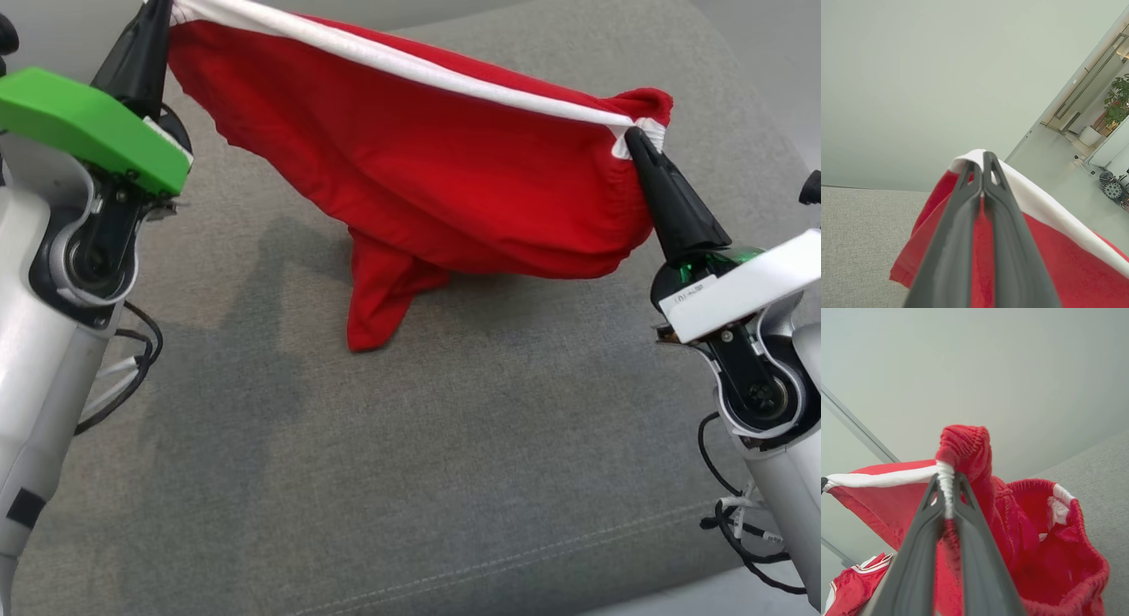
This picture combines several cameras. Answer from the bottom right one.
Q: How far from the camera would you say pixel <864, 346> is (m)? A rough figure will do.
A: About 0.60 m
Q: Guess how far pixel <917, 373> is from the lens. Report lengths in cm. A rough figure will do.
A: About 63 cm
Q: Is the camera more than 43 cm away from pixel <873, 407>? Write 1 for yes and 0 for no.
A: 1
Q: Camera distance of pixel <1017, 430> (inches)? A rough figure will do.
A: About 28 in
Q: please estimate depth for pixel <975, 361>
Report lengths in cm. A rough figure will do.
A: About 60 cm
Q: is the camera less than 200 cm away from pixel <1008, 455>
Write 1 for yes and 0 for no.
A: 1
